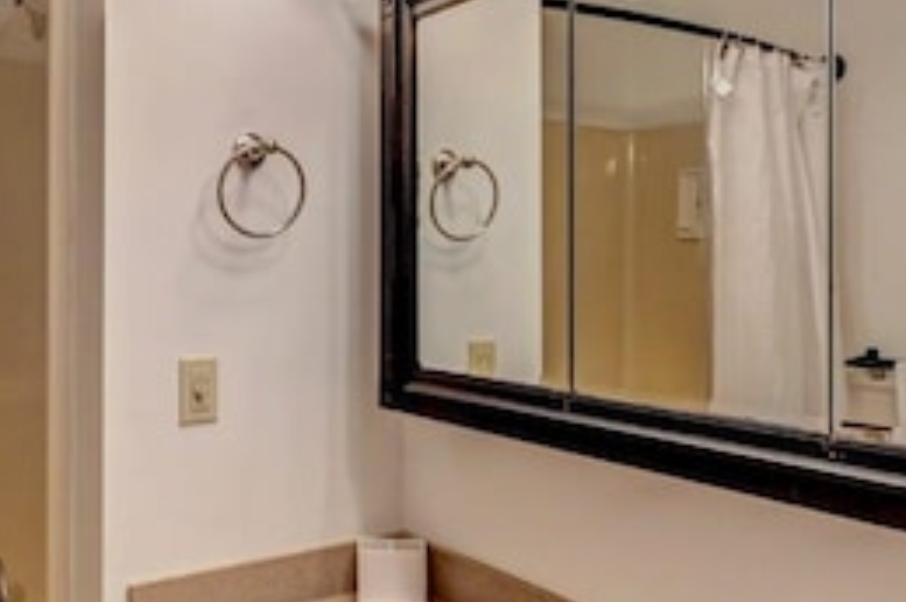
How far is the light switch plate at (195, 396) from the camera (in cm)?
141.8
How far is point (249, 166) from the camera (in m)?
1.45
